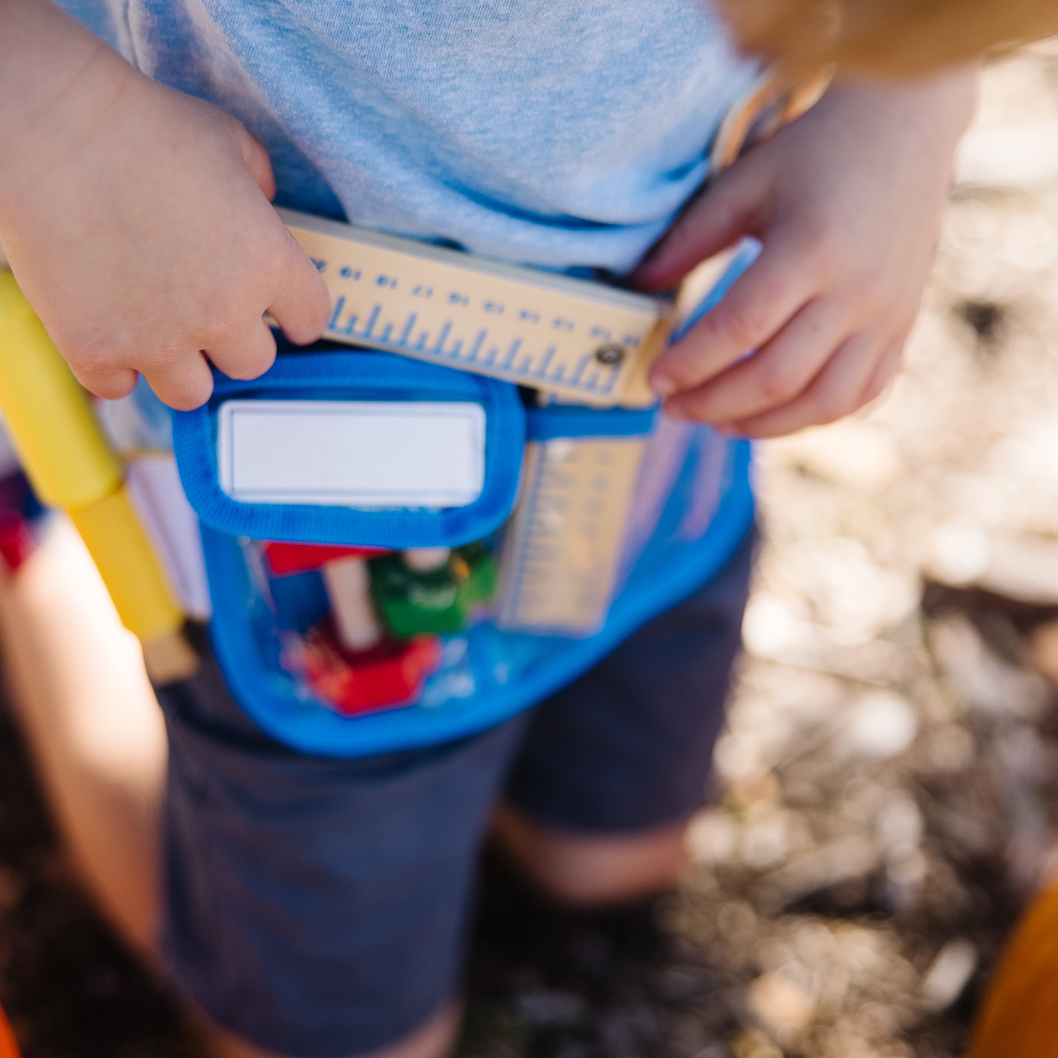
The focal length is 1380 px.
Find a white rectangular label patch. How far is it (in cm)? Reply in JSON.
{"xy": [352, 453], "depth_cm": 36.7}
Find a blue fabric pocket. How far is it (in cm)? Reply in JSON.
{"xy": [354, 388], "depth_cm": 37.8}
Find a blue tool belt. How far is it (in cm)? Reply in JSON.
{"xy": [469, 547], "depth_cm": 44.0}
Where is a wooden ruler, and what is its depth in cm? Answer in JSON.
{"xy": [486, 314], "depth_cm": 37.9}
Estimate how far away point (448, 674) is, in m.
0.47
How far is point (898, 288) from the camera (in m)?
0.40
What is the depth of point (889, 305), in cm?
40.4
